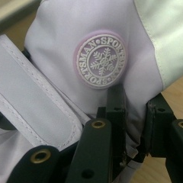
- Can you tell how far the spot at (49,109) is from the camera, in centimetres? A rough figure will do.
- 9cm
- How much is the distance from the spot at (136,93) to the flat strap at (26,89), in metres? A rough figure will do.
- 0.06m
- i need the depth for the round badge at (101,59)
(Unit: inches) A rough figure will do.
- 3in
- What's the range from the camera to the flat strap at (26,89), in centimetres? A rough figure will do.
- 9cm
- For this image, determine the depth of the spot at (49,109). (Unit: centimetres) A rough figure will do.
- 9cm
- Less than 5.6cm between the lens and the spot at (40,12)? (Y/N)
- N
